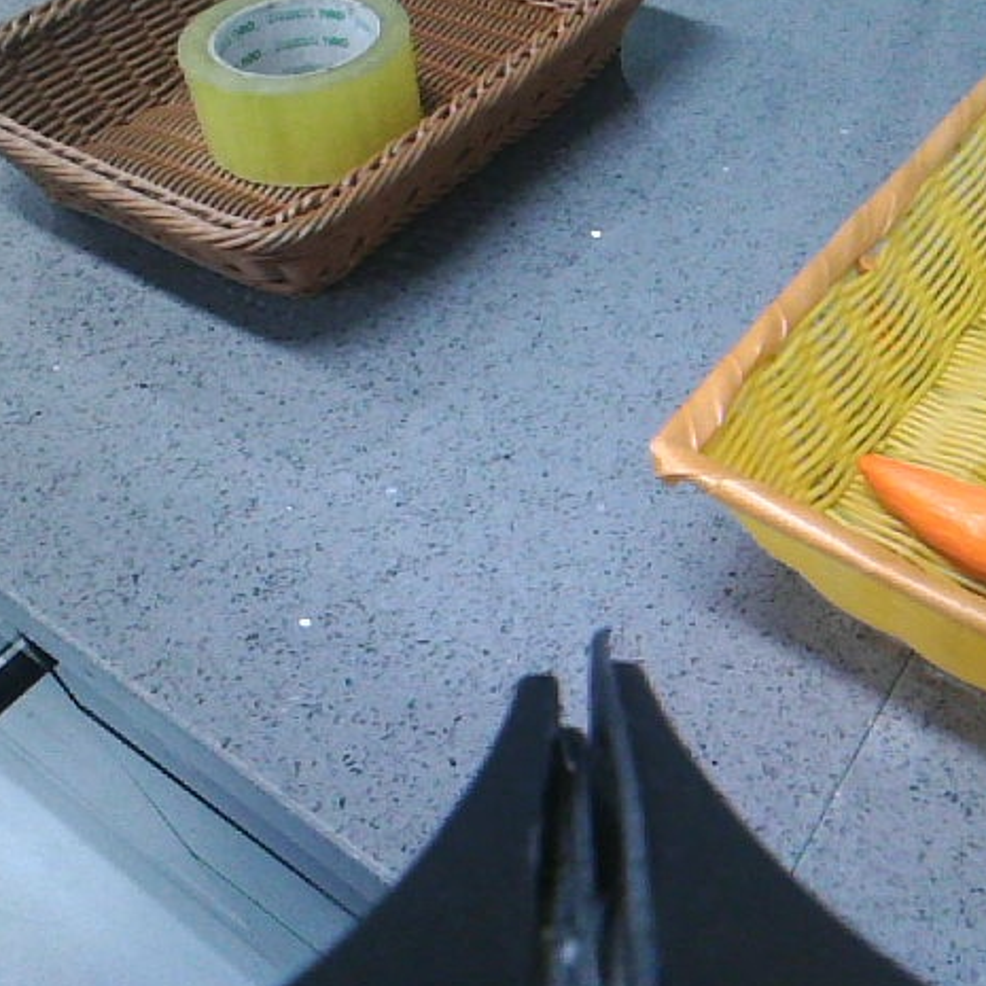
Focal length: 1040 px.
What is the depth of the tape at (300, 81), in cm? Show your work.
True size: about 10.4 cm
Edges: (197, 110), (413, 58)
Size in the image = sqrt((413 - 197)^2 + (110 - 58)^2) = 222 px
Distance from the camera = focal length * true size / size in the image = 1040 * 10.4 / 222 = 48.7 cm
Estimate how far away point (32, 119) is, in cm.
52.6
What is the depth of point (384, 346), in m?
0.452
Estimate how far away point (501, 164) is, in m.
0.542
